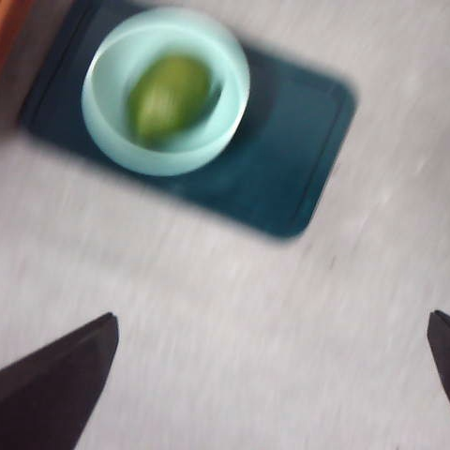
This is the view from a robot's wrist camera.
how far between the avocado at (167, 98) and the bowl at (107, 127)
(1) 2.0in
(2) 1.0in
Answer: 1
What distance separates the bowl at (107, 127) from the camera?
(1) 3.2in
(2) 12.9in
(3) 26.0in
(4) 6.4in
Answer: 2
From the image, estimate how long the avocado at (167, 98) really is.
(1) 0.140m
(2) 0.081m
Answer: 2
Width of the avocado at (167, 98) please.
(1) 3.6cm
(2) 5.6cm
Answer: 2
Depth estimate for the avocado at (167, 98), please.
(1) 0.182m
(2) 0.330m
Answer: 2
